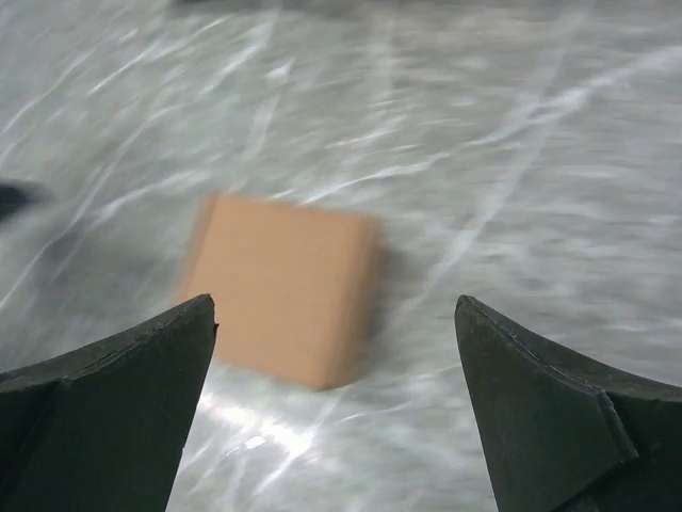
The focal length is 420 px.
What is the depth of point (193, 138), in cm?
36.3
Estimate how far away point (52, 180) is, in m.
0.387
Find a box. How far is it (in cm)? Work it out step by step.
Location: (288, 271)
Endpoints: (261, 372), (296, 206)
Apparent span = √((296 − 261)² + (372 − 206)²) = 170 px
Real span ≈ 10.0 cm
Distance from the camera = focal length × real span / apparent span = 420 × 10.0 / 170 = 24.7 cm
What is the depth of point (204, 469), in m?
0.291
